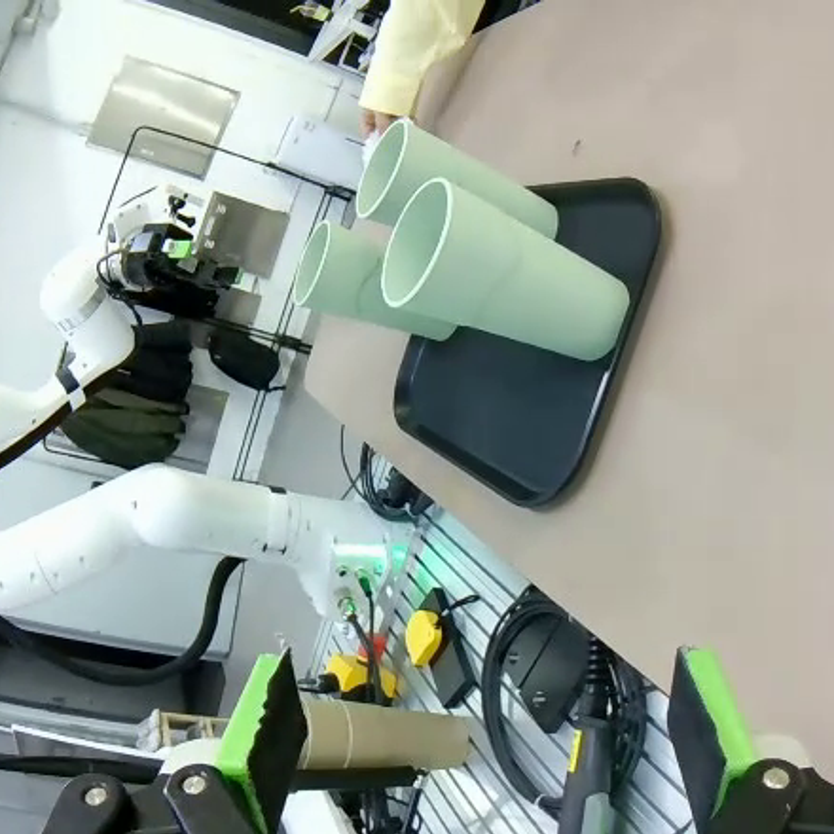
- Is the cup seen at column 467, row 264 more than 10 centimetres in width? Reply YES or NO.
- NO
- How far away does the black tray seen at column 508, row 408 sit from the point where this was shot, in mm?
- around 573 millimetres
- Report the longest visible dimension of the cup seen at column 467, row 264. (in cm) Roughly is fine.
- around 17 centimetres
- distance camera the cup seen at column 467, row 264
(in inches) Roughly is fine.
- around 15 inches
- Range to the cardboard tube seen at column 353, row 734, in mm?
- around 689 millimetres
